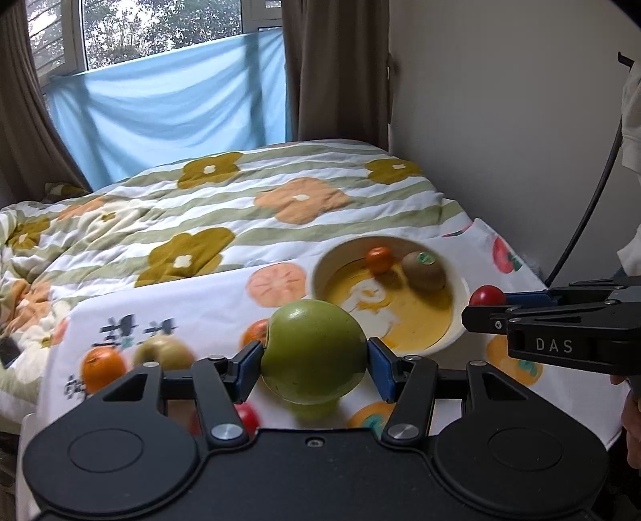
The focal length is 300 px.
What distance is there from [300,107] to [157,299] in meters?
1.30

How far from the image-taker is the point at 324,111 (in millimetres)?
1352

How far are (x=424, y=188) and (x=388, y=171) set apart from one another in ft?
0.64

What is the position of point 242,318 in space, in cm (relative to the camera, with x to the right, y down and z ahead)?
(-9.0, 5.0, 36.1)

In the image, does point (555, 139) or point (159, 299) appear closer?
point (159, 299)

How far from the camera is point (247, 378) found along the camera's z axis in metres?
0.11

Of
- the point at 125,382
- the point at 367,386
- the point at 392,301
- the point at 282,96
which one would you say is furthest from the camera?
the point at 282,96

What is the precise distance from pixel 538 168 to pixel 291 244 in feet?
2.55

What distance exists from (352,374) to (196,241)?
755 millimetres

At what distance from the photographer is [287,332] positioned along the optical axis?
5.04 inches

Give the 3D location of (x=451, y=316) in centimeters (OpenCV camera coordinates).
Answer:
(16.8, 4.7, 34.1)

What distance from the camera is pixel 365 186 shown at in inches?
39.21

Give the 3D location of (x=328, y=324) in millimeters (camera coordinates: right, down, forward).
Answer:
(6, 20, 129)

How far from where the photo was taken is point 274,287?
39.8 cm

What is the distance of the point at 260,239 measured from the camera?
780 mm

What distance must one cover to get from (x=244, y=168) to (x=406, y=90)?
0.84 meters

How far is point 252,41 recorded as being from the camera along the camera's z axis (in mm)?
1144

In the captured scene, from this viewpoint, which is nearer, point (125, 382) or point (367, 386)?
point (125, 382)

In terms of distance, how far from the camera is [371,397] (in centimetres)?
28.2

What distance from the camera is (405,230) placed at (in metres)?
0.79

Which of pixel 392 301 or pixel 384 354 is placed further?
pixel 392 301

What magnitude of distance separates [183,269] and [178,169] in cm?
67.1

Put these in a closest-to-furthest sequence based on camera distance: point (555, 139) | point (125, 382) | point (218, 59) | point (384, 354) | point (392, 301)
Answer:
point (125, 382) → point (384, 354) → point (392, 301) → point (555, 139) → point (218, 59)
